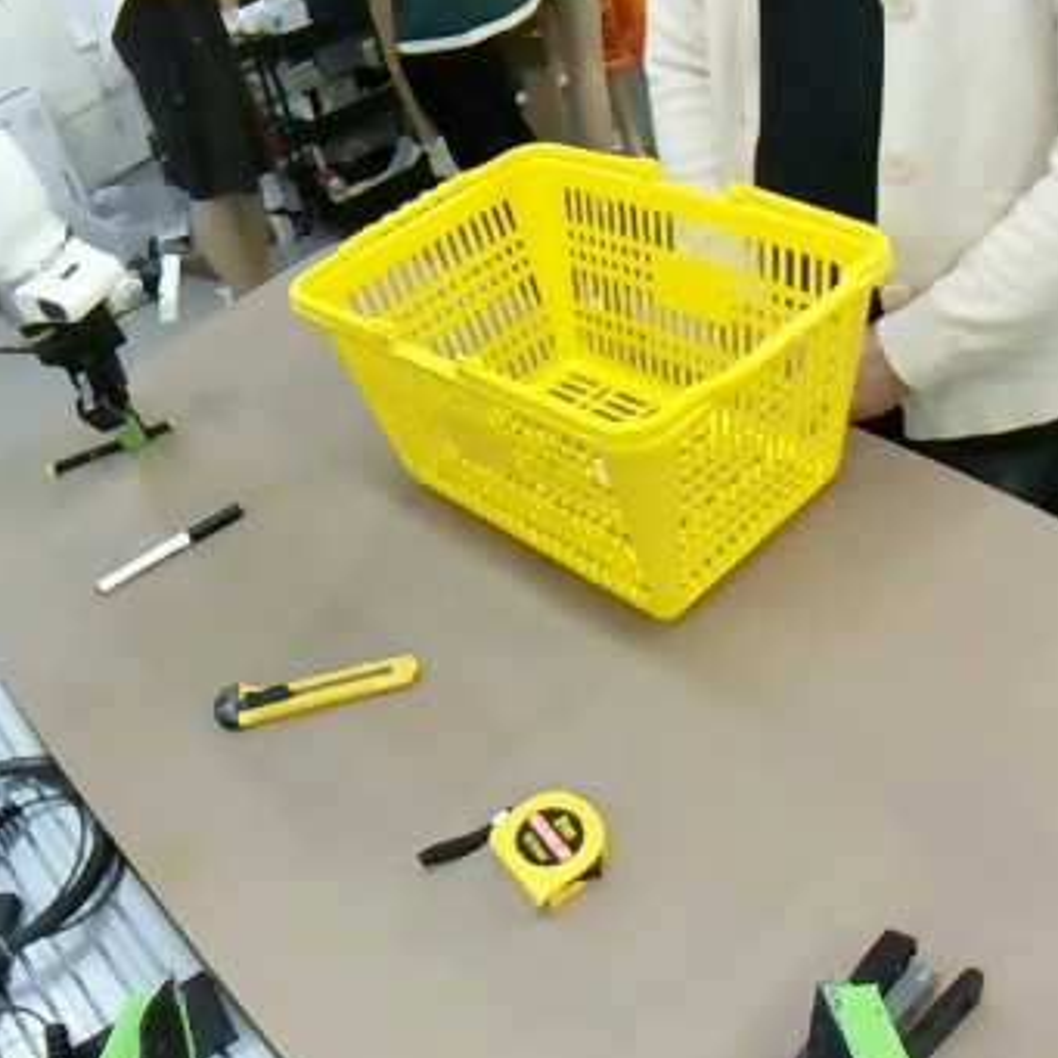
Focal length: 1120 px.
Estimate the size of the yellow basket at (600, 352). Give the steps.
Actual size ≈ 39.3 cm
Edge pixels: (305, 273), (839, 446)
Apparent size = sqrt((839 - 305)^2 + (446 - 273)^2) = 561 px
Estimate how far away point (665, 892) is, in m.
0.597
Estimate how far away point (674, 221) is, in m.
0.766
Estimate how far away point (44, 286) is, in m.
0.847
